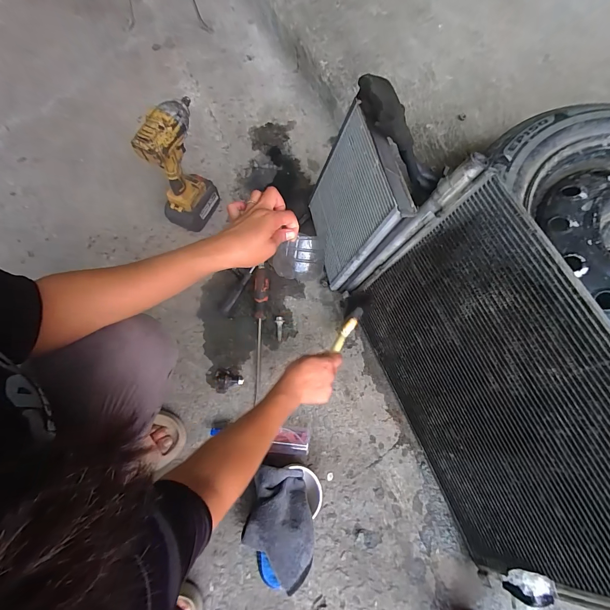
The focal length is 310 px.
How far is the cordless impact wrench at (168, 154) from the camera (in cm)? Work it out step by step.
Edges: (160, 103), (199, 231)
True size across the line of sight ≈ 28.7 cm
Size in the image = sqrt((199 - 160)^2 + (231 - 103)^2) = 134 px
Distance = focal length * true size / size in the image = 310 * 28.7 / 134 = 66.4 cm
